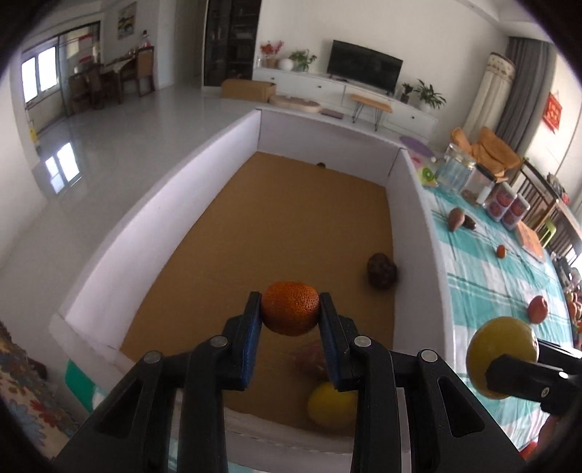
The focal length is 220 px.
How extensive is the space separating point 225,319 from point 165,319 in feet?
0.22

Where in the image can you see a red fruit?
[537,309]

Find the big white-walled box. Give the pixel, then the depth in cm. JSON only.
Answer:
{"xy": [156, 233], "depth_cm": 21.0}

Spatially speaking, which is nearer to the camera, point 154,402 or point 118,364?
point 154,402

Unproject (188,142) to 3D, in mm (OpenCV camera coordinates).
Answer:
(-825, -820, 1607)

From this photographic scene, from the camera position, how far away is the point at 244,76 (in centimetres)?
234.9

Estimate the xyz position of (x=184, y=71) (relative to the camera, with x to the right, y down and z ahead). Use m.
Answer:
(-1.888, -3.109, 2.915)

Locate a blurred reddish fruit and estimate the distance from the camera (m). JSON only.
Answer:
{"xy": [311, 358], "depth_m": 0.185}

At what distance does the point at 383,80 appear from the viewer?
2.01 m

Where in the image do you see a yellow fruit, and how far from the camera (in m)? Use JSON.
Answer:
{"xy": [333, 404], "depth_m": 0.141}

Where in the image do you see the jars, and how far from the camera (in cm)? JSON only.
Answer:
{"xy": [455, 169], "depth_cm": 44.0}

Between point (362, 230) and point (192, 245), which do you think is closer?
point (192, 245)

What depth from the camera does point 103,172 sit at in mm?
1282

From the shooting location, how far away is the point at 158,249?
22.1cm

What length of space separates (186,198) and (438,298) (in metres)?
0.29

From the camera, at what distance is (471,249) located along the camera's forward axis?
0.36 m

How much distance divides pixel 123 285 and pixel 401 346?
0.944 feet

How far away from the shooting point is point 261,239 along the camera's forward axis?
29.3 cm

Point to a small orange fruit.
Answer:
(501, 251)

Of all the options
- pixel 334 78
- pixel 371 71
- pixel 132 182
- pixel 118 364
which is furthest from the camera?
pixel 334 78

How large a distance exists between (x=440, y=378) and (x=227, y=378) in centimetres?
7.0

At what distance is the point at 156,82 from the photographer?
2.62 m

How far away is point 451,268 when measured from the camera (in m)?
0.32
